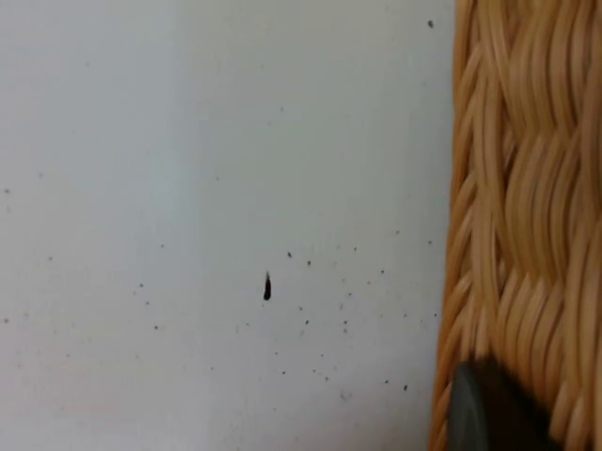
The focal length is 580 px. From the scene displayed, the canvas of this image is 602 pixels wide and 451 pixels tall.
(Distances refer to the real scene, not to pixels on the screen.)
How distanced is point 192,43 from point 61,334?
6.6 centimetres

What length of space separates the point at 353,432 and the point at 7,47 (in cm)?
11.8

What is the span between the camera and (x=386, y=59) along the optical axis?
143 millimetres

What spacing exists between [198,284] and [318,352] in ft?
0.118

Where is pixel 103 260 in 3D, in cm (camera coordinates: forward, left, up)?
(11.9, 4.1, -0.5)

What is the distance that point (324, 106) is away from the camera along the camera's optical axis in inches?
5.41

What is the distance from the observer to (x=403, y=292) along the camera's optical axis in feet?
0.498

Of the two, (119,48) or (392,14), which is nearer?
(119,48)

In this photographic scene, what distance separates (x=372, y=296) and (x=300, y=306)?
0.020m

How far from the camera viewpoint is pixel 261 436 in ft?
0.457

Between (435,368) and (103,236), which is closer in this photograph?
(103,236)

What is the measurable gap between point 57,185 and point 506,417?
0.298 feet

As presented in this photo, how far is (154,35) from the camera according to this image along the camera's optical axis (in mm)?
120

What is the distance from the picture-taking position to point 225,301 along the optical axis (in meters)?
0.132

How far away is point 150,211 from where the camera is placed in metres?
0.122

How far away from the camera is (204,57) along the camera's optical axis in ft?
0.409

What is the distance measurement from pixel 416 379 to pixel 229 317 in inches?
2.25

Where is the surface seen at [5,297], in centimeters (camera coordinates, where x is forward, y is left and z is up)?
(11.2, 5.8, -1.2)

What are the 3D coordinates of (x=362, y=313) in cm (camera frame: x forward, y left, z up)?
(14.7, -1.5, -2.0)

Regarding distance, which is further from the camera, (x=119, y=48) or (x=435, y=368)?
(x=435, y=368)

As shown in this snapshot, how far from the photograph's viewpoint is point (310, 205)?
0.455ft
